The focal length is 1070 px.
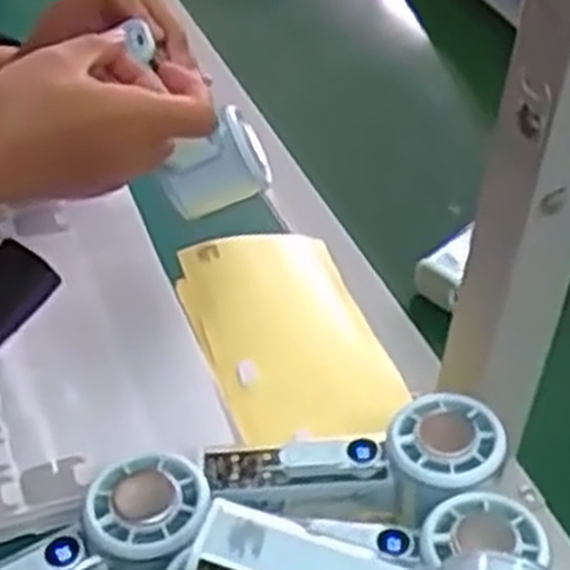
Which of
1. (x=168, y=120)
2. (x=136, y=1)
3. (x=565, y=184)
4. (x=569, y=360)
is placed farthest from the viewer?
(x=569, y=360)

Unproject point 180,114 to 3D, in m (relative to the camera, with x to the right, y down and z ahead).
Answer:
(-0.050, -0.081, 0.508)

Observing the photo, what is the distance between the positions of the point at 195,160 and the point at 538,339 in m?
0.238

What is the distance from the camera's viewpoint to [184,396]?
621 mm

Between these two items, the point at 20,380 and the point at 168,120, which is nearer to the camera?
the point at 168,120

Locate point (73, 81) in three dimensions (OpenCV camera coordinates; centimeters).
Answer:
(-9.8, -9.5, 49.9)

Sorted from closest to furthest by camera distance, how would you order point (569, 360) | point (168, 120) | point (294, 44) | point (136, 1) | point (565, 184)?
point (565, 184), point (168, 120), point (136, 1), point (569, 360), point (294, 44)

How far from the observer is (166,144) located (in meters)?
0.519

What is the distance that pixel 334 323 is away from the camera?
2.390 feet

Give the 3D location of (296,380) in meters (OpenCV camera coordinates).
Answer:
(0.008, 0.064, 0.716)

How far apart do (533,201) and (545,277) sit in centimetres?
5.6

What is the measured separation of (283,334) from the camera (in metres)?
0.718

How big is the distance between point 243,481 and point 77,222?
0.881ft

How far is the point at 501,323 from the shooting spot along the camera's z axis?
0.520 m

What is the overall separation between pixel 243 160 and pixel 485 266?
210 millimetres

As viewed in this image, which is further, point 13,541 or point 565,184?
point 13,541

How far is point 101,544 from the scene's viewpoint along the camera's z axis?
478 mm

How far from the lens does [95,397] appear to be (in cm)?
61.3

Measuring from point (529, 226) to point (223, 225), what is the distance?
0.273 meters

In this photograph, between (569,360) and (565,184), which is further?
(569,360)

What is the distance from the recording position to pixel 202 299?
0.707 metres

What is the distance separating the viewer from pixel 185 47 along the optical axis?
59.5 cm

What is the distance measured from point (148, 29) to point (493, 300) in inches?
9.24
